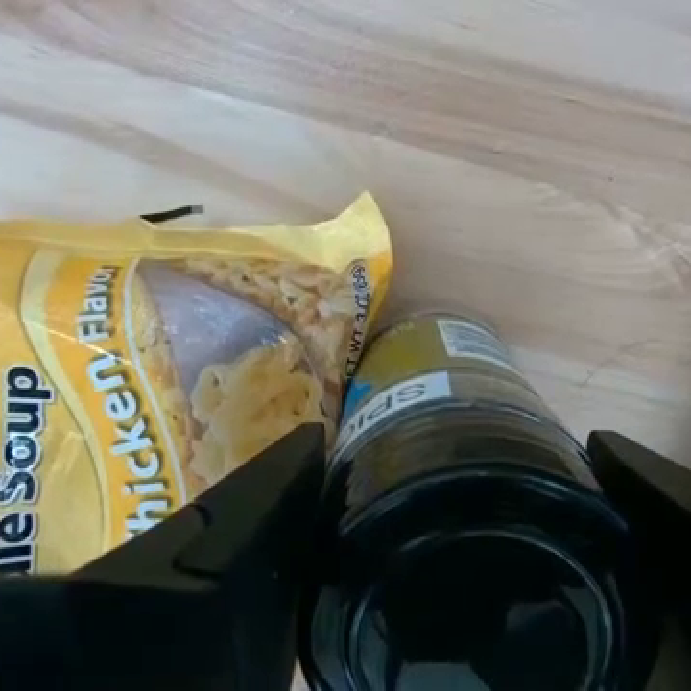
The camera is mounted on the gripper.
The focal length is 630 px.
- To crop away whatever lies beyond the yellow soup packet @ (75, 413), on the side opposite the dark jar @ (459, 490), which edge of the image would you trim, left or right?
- left
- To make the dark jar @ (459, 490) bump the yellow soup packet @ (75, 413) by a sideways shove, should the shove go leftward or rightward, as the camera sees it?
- leftward
